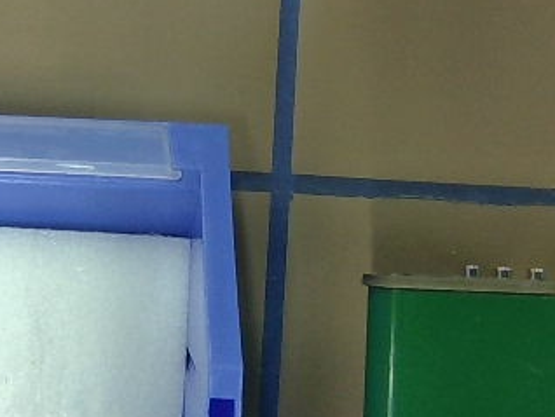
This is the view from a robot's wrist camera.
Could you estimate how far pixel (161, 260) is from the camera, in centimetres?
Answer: ~37.6 cm
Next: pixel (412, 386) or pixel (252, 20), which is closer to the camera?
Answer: pixel (412, 386)
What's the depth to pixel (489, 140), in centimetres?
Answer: ~43.3 cm
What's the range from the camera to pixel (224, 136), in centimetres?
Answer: ~36.3 cm
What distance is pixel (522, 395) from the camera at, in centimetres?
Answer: ~36.2 cm
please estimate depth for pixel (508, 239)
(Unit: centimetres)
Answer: ~43.4 cm
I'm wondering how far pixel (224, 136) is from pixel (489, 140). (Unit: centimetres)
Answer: ~14.9 cm
